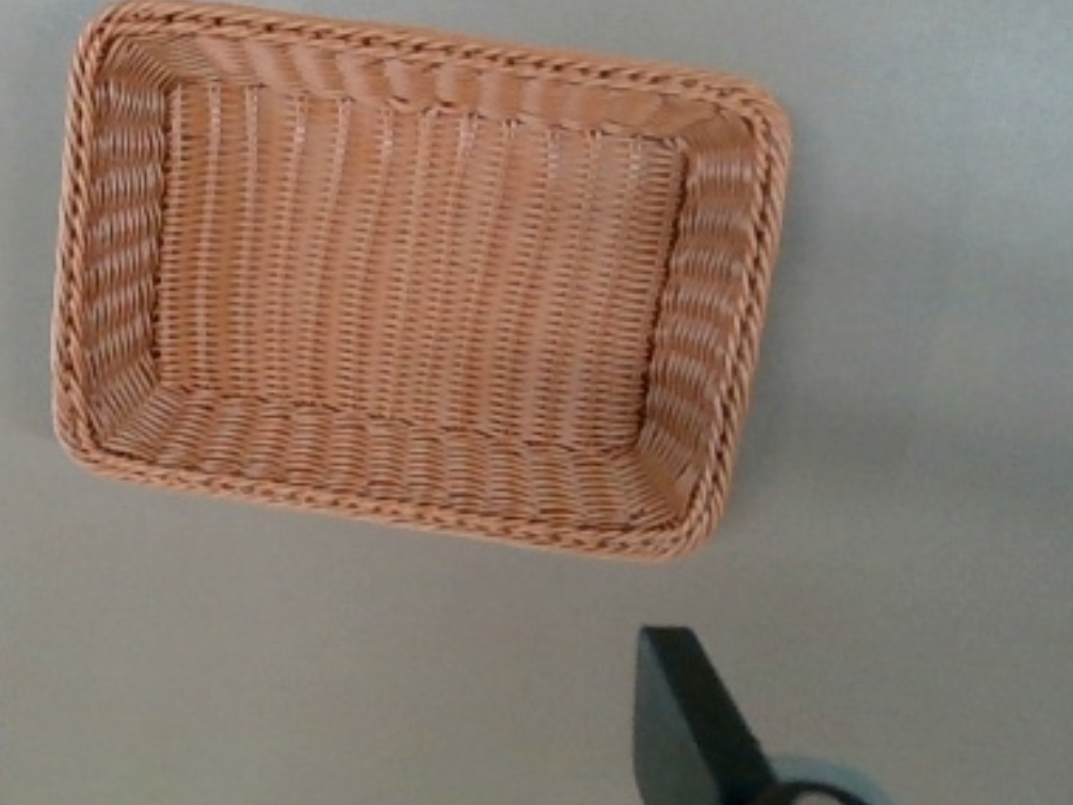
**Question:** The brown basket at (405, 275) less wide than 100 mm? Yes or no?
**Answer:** no

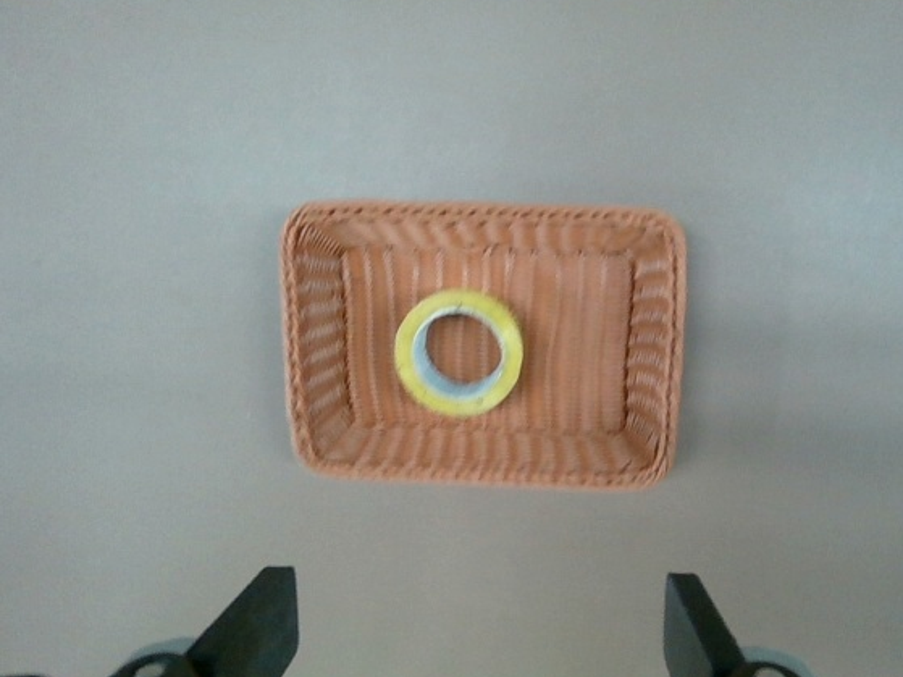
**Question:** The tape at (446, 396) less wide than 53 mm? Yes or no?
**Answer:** no

